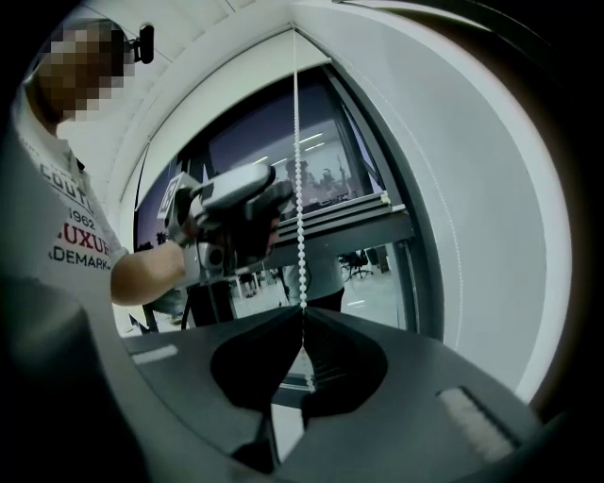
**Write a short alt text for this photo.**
A fisheye view past dark gripper jaws toward a window, with a person holding a device at the left.

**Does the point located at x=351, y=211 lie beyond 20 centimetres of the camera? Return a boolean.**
true

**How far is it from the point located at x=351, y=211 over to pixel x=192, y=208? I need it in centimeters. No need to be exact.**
roughly 33 centimetres

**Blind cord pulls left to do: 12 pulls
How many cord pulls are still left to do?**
12 pulls

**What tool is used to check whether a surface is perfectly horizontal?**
A spirit level

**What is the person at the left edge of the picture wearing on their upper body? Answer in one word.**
Shirt

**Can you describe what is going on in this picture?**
A person in a light printed shirt holds a grey and black device near a window, while a beaded cord hangs down in front of a dark gripper.

